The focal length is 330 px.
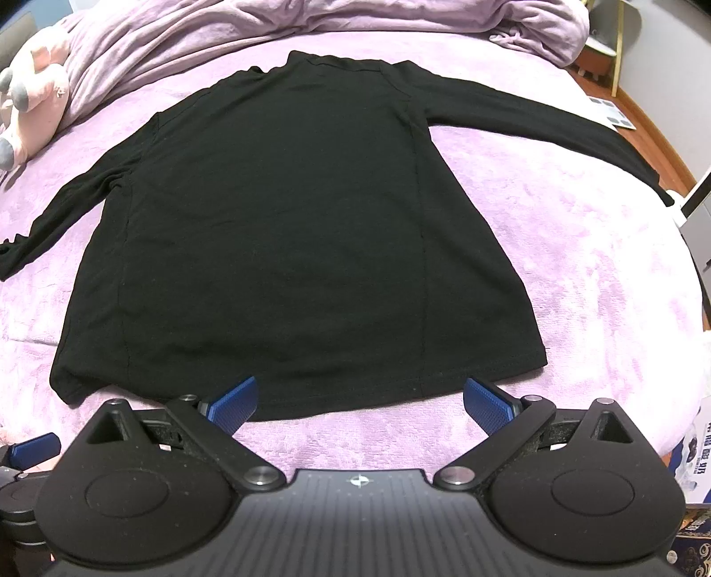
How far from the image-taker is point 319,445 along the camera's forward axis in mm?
217

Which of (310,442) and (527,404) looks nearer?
(527,404)

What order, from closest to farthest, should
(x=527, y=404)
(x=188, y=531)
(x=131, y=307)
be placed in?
(x=188, y=531)
(x=527, y=404)
(x=131, y=307)

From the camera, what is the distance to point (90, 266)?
0.278 meters

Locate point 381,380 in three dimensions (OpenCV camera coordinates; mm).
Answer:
(14, 56, 229)

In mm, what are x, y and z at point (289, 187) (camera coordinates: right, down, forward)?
(-68, -109, 297)

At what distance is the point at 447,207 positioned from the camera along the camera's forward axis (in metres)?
0.272

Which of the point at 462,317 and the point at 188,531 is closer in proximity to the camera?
the point at 188,531

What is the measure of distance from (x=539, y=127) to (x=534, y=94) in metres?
0.128

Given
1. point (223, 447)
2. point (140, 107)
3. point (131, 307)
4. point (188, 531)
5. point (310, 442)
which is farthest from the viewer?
point (140, 107)

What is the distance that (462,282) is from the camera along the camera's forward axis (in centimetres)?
24.4

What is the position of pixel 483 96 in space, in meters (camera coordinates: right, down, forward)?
(0.163, -0.273, 0.357)

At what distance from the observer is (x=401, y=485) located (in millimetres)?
54

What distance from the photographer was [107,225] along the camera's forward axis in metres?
0.302

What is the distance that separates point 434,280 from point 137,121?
23.05 inches

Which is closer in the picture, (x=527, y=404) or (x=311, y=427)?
(x=527, y=404)

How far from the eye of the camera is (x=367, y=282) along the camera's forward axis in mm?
252

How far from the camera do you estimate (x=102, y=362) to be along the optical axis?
22.4 centimetres

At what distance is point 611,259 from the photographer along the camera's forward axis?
0.847 ft

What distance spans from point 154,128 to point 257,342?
0.416m

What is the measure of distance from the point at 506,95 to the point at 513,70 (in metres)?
0.143

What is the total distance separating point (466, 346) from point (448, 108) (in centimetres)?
28.9

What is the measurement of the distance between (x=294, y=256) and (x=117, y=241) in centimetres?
22.1
